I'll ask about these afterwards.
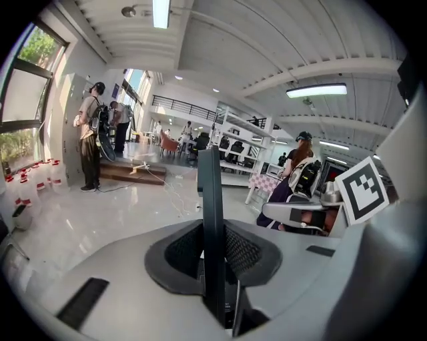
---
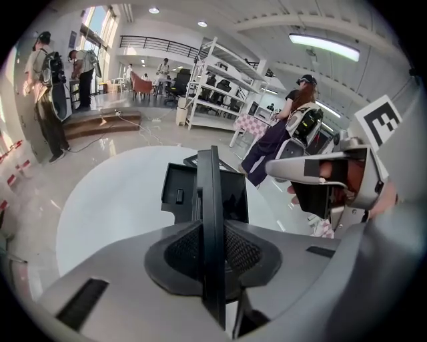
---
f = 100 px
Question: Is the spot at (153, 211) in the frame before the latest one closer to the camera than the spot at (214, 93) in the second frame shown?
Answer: Yes

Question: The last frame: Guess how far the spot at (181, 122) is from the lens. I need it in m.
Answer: 2.15

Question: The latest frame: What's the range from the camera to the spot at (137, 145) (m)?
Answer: 1.23

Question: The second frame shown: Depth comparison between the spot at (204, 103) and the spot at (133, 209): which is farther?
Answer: spot at (204, 103)

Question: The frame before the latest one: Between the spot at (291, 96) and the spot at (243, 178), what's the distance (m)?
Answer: 2.60

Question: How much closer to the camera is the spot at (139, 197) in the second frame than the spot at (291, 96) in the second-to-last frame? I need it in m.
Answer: 1.24

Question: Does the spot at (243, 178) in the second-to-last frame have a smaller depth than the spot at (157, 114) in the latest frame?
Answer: No

